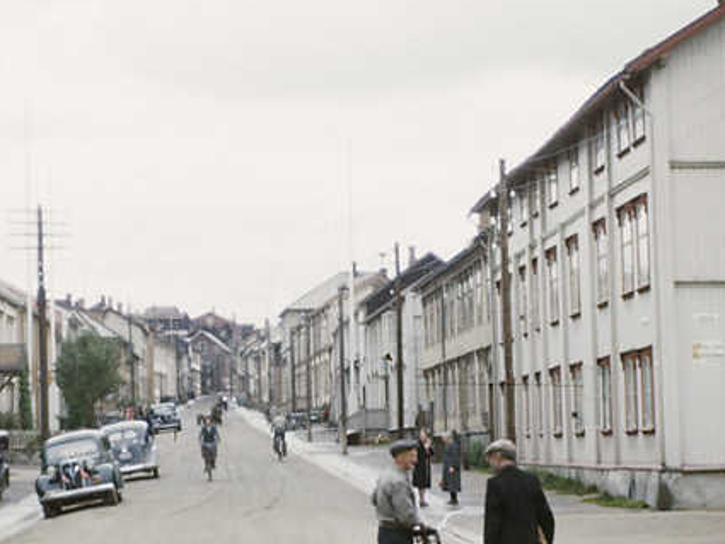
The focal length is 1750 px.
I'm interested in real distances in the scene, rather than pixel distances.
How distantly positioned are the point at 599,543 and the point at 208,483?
80.7 feet

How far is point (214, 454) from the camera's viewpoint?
56508 millimetres

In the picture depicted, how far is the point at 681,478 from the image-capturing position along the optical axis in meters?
37.4

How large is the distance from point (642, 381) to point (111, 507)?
12.6 metres

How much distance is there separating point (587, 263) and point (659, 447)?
7.61 m

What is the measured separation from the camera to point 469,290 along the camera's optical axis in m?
68.0

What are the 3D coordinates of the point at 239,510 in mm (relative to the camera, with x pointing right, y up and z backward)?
(-2677, -5185, -38146)

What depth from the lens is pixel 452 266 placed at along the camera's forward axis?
7115 cm

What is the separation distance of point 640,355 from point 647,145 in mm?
4929

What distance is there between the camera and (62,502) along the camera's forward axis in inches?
1565

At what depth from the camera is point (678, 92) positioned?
3814 cm

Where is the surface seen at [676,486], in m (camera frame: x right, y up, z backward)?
(6.59, -4.51, -37.46)

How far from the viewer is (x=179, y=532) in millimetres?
31329

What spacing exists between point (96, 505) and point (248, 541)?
13.9 meters

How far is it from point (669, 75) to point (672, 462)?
27.2ft

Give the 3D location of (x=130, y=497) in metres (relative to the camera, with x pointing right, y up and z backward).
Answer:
(-6.05, -5.87, -45.60)

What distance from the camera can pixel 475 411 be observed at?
221 feet

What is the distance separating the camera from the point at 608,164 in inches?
1677
